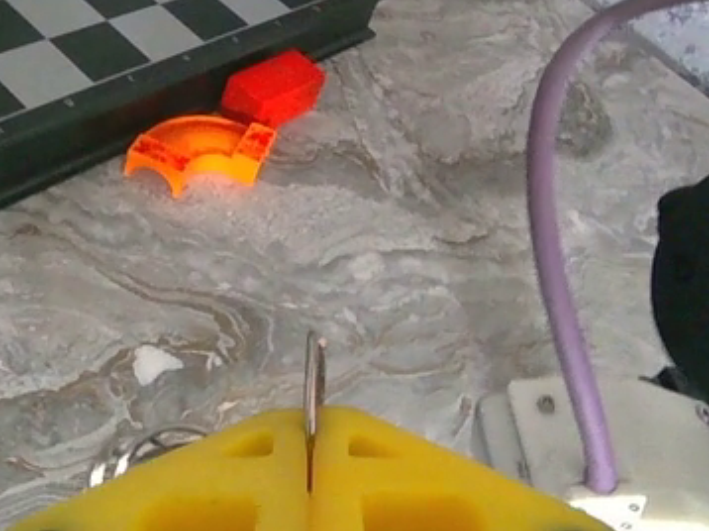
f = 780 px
The longest side of the red block at pixel (x=274, y=92) is approximately 0.065 metres.
The estimated width of the red block at pixel (x=274, y=92) is 0.037 metres.
